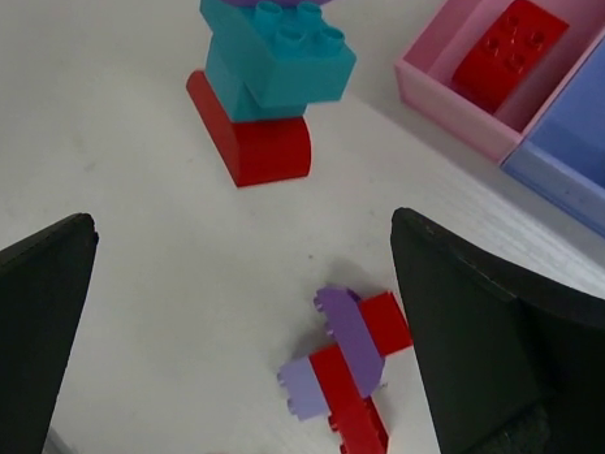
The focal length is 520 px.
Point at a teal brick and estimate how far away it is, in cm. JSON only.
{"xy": [277, 56], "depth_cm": 16.2}
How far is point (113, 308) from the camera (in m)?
0.372
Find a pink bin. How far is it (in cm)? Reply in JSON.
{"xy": [453, 119], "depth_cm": 28.6}
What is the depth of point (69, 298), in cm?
12.9
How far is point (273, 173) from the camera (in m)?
0.202
